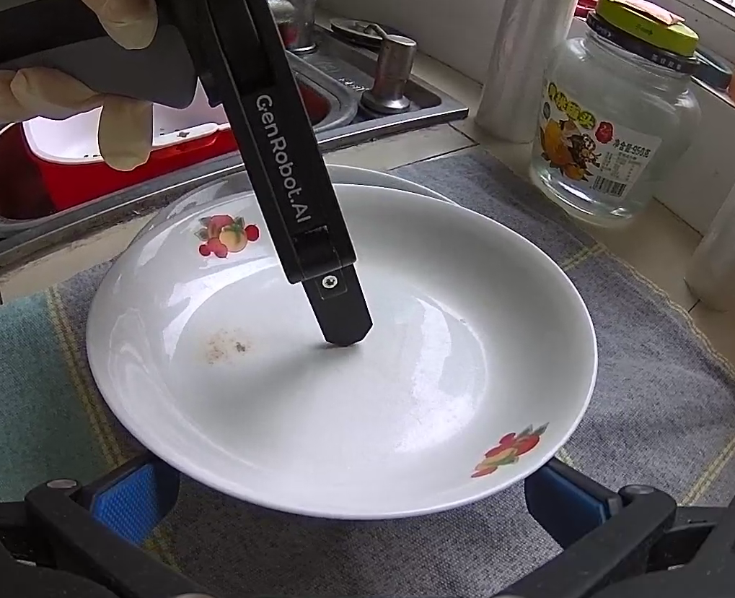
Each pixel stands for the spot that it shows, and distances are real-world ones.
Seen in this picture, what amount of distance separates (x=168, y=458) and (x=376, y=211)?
13.3 centimetres

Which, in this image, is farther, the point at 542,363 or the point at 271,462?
the point at 542,363

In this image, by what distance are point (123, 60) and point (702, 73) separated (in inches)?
15.87

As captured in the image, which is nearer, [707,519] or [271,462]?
[707,519]

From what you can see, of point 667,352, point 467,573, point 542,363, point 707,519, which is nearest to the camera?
point 707,519

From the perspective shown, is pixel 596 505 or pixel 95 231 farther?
pixel 95 231

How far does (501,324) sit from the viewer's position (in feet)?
0.596

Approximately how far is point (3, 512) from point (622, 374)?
268 mm

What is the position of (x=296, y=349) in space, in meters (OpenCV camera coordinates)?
(-0.023, 0.016, 0.170)

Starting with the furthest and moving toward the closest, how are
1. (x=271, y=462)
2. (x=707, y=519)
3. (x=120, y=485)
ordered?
(x=271, y=462), (x=120, y=485), (x=707, y=519)

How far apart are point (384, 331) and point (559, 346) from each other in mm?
58

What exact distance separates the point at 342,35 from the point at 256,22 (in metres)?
0.462

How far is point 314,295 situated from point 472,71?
451mm

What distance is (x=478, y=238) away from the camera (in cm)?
20.2

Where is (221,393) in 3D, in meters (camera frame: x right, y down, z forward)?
(-0.044, 0.028, 0.154)

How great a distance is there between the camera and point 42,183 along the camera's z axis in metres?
0.362

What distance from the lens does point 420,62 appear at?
1.756 ft

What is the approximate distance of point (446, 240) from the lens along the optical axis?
0.205 m

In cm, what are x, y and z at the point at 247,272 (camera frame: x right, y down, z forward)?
(-4.4, -1.0, 19.5)

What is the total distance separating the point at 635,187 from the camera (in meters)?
0.337

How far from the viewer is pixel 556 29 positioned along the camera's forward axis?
36.0 cm

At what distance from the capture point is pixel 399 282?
19.8cm

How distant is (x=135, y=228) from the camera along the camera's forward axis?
0.295 metres
